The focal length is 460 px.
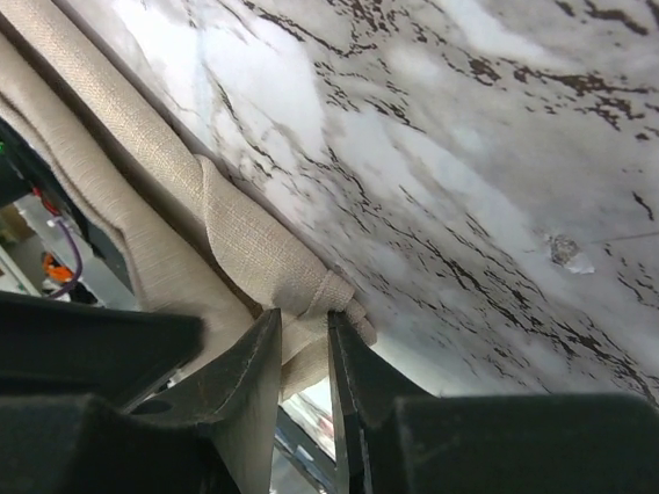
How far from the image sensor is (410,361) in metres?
0.14

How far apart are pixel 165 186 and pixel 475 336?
0.394 ft

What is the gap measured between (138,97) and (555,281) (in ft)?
0.47

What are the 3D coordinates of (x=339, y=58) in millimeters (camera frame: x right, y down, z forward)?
(2, -36, 88)

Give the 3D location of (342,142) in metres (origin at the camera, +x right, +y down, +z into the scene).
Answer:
(0.003, -0.023, 0.102)

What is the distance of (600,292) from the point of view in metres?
0.08

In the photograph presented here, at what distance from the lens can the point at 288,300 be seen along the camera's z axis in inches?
5.91

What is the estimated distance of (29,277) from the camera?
213.4cm

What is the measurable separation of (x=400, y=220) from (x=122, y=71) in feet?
0.39

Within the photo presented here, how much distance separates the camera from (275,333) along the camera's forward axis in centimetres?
14.0

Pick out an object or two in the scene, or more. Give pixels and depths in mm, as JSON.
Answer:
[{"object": "napkin", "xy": [239, 234], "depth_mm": 146}]

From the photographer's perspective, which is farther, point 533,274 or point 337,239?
point 337,239

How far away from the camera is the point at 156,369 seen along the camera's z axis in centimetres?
14.8

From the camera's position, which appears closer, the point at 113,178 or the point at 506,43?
the point at 506,43

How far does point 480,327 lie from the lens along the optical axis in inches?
4.24

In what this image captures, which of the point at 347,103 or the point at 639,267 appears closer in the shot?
the point at 639,267

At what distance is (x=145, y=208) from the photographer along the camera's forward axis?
18.1 centimetres
